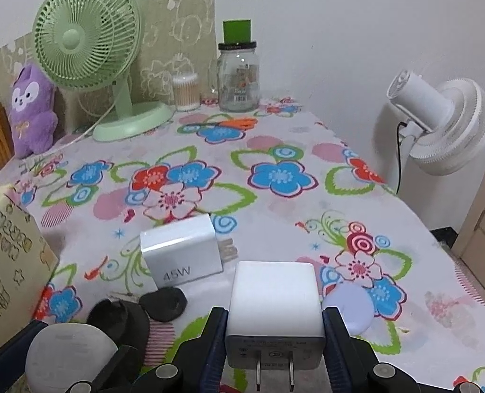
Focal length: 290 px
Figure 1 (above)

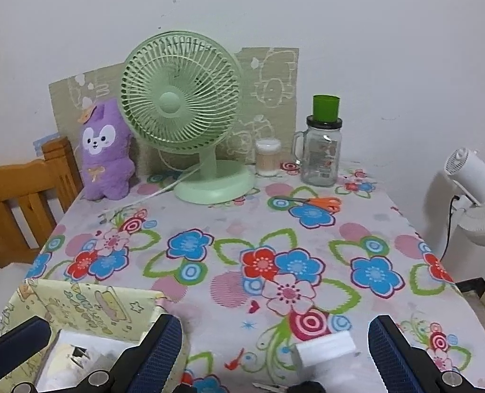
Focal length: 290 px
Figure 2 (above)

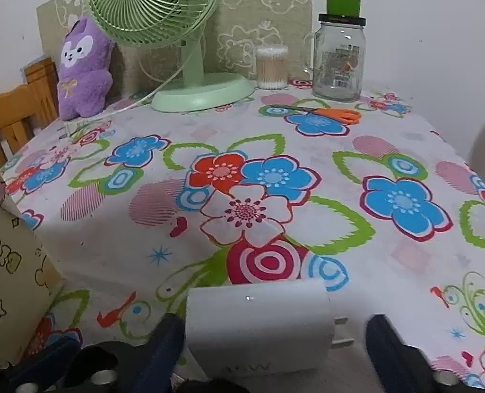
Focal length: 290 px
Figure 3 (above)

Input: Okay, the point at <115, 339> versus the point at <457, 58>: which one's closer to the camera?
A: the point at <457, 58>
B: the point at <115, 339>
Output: B
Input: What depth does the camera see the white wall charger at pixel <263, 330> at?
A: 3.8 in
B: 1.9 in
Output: A
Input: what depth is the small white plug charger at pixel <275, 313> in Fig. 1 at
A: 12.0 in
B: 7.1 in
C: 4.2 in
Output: C
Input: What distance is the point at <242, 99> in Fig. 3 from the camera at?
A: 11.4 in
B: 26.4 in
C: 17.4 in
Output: C
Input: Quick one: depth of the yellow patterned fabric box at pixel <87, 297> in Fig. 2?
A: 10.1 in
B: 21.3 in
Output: A
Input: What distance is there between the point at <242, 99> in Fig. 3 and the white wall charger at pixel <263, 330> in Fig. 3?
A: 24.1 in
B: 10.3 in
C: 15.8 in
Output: C
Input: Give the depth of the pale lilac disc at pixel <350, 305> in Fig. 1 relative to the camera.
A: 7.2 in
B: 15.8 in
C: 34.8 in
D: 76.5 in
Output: A
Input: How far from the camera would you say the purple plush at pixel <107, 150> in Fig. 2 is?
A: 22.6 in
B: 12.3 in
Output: A
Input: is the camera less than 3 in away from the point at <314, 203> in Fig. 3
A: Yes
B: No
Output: B
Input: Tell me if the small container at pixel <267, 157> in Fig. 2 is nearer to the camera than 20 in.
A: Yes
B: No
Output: B
